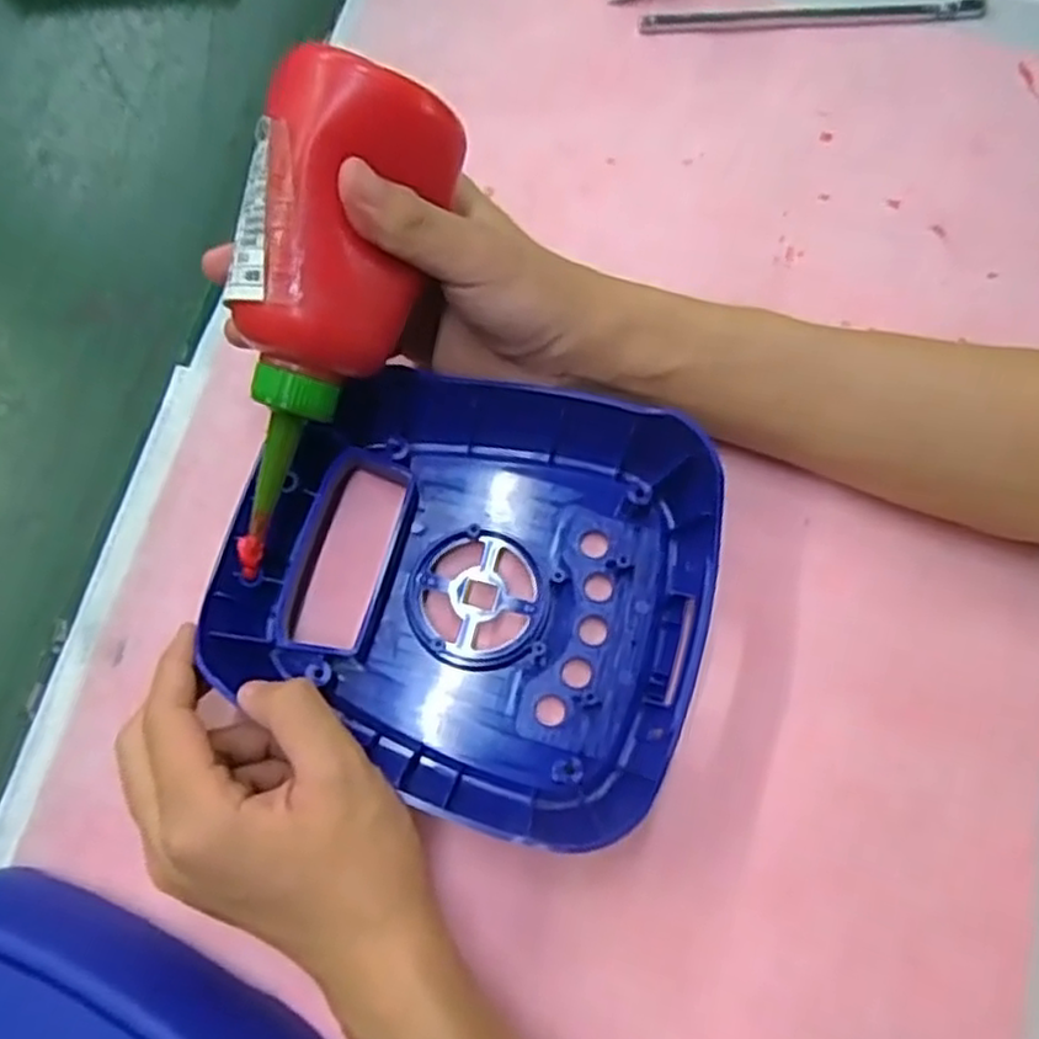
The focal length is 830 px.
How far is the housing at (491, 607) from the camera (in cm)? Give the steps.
Edges: (232, 517), (698, 670)
Real size ≈ 19.2 cm
Apparent size = sqrt((698 - 232)^2 + (670 - 517)^2) = 490 px
Depth = focal length * real size / apparent size = 830 * 19.2 / 490 = 32.5 cm
